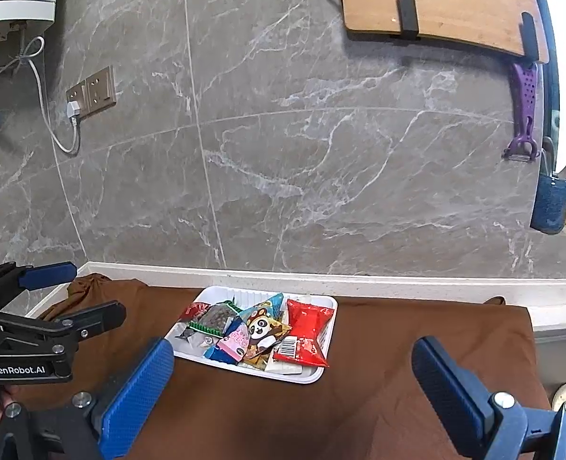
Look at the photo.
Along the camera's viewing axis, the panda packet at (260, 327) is 39.6 cm out.
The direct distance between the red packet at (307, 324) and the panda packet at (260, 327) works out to 6.7 cm.
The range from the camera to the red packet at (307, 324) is 39.5 cm.
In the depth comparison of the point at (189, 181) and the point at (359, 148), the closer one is the point at (359, 148).
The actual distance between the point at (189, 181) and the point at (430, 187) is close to 42.1 cm.
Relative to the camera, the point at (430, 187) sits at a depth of 41.8 cm.
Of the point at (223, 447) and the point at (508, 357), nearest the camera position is the point at (223, 447).
